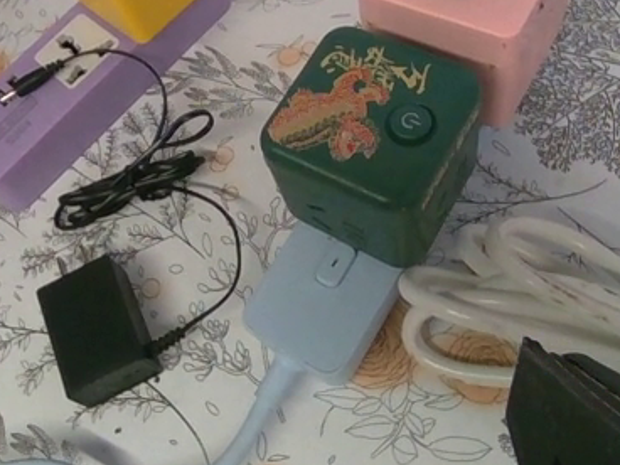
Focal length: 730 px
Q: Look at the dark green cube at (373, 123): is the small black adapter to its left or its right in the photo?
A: Left.
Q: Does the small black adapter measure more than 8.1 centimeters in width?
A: No.
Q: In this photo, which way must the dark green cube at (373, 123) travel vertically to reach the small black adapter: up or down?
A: Down.
